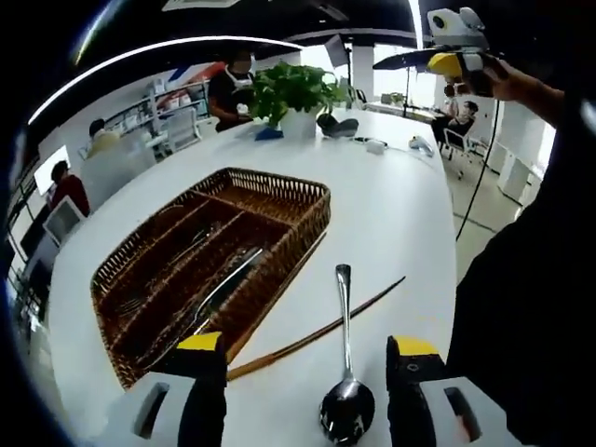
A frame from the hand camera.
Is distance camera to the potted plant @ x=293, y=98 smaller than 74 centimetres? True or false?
true
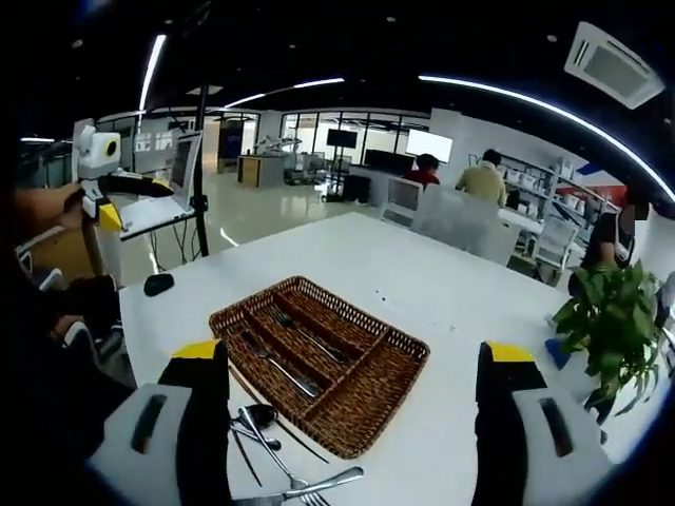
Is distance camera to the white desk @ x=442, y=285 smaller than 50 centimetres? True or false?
false
